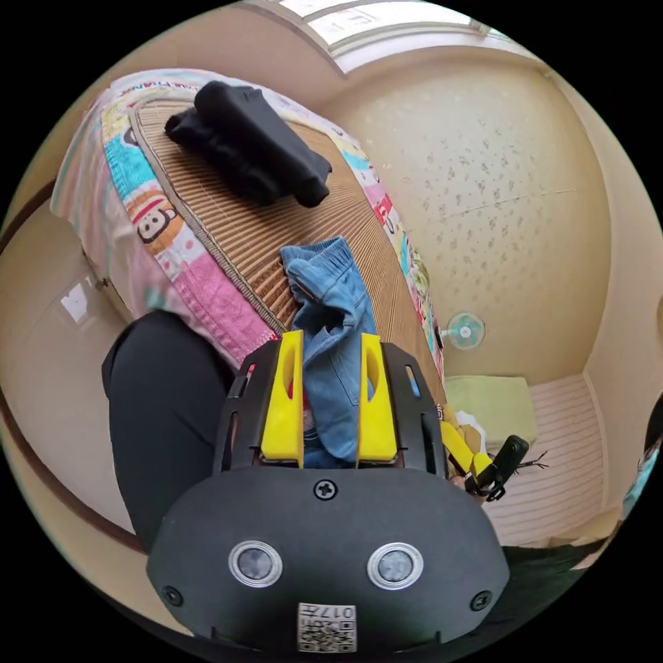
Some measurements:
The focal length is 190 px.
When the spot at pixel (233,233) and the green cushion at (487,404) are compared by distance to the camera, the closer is the spot at pixel (233,233).
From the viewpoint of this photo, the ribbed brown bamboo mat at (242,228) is 8 inches away.
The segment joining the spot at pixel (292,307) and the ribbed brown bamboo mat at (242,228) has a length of 5 inches.
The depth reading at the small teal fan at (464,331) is 56 inches.
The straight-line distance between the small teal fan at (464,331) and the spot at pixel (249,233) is 67 inches.
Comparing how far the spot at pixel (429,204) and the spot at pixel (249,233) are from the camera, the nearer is the spot at pixel (249,233).
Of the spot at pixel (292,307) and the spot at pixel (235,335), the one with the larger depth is the spot at pixel (292,307).
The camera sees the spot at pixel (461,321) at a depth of 56 inches.
